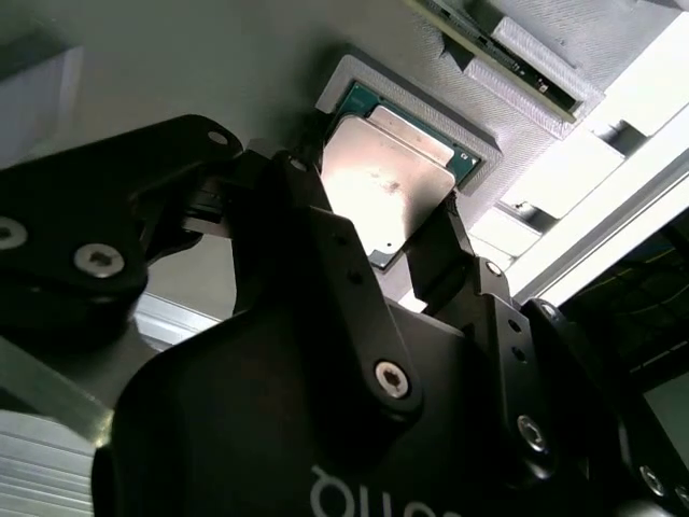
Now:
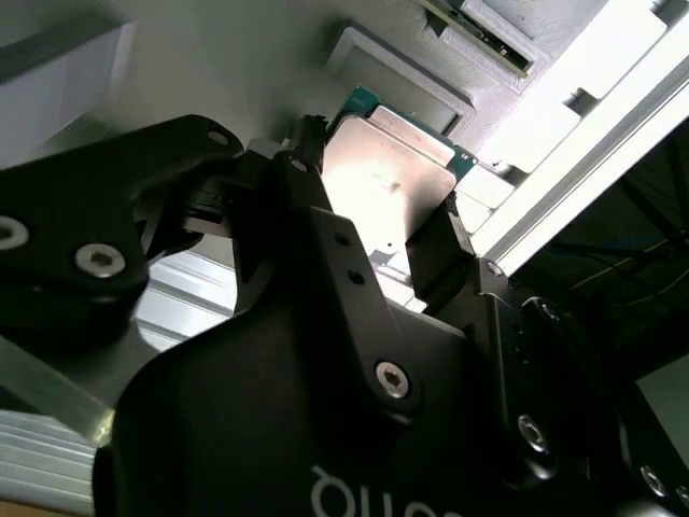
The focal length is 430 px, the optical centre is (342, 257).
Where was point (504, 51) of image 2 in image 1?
[544, 87]
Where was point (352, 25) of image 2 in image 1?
[351, 51]
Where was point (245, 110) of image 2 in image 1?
hidden
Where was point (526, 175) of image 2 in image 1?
[555, 220]
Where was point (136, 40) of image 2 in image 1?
[85, 67]
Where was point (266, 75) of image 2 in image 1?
[246, 109]
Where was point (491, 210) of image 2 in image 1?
[513, 258]
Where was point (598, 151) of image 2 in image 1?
[641, 195]
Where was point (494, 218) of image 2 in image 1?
[516, 268]
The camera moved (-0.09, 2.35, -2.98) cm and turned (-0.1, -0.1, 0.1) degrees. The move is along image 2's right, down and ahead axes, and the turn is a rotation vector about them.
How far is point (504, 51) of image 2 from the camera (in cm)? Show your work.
In image 1: (544, 87)
Lens distortion: small
Corrected for the turn = (544, 87) rotated by (0.1, 0.1, -0.1) degrees = (545, 86)
Parallax in x = 545 - 504 = 41 px
Pixels from centre = 545 - 342 = 203 px
Depth = (focal length * move right - pixels from centre * move ahead) / parallax = (430 * (-0.09) - 203 * (-2.98)) / 41 = (-38.7 - (-604.94)) / 41 = 566.24 / 41 = 13.8 cm
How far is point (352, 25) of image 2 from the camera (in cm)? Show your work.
In image 1: (351, 51)
Lens distortion: small
Corrected for the turn = (351, 51) rotated by (0.1, 0.1, -0.1) degrees = (351, 50)
Parallax in y = 50 - 25 = 25 px
Pixels from centre = 50 - 257 = -207 px
Depth = (focal length * move down - pixels from centre * move ahead) / parallax = (430 * 2.35 - (-207) * (-2.98)) / 25 = (1010.5 - 616.86) / 25 = 393.64 / 25 = 15.7 cm
